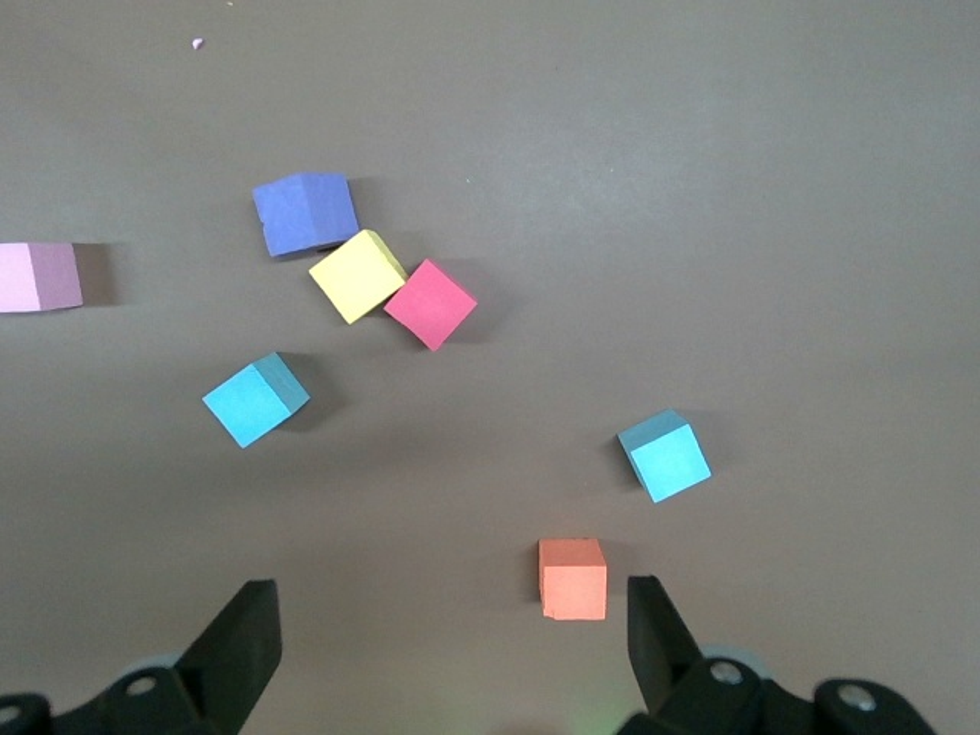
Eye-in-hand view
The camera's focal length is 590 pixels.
**Question:** If the robot clears objects from left to right in the image, which does it pick first, the pink cube at pixel (39, 271) or the pink block at pixel (431, 305)?
**Answer:** the pink cube

**Question:** If a scanner read this picture from top to bottom, which of the blue block at pixel (261, 397) or the blue cube at pixel (303, 207) would get scanned first?
**Answer:** the blue cube

**Question:** If the image is rotated 180 degrees, which side of the pink cube at pixel (39, 271) does the blue cube at pixel (303, 207) end up on: left or right?
**Answer:** left

